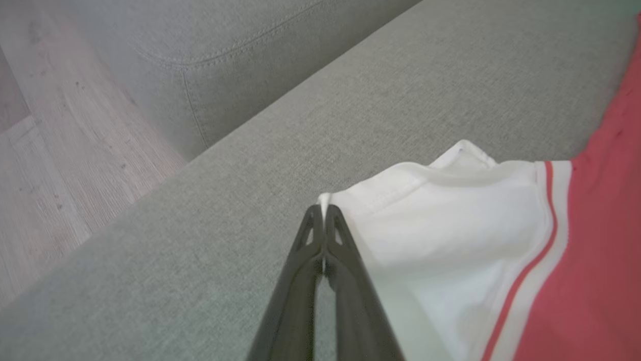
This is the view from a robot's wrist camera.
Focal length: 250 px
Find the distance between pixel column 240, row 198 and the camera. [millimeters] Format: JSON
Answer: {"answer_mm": 160}
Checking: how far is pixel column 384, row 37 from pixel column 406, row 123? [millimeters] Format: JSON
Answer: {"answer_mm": 110}
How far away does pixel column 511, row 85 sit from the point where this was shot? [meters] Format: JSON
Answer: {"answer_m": 0.193}
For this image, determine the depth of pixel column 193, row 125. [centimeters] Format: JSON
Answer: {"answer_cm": 28.8}
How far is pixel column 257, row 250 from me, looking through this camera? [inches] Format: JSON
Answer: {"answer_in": 5.6}
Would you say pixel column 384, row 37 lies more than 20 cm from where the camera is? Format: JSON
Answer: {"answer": true}
